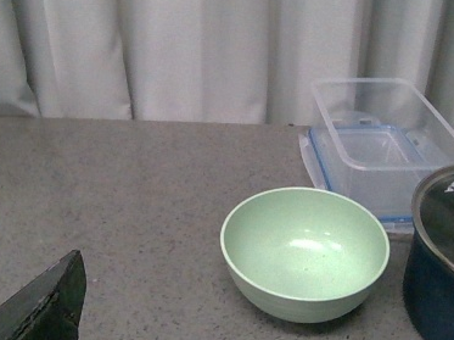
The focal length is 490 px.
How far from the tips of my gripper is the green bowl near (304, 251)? 362 millimeters
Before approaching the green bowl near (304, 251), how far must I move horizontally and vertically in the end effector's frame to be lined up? 56 millimeters to the right, then 235 millimeters down
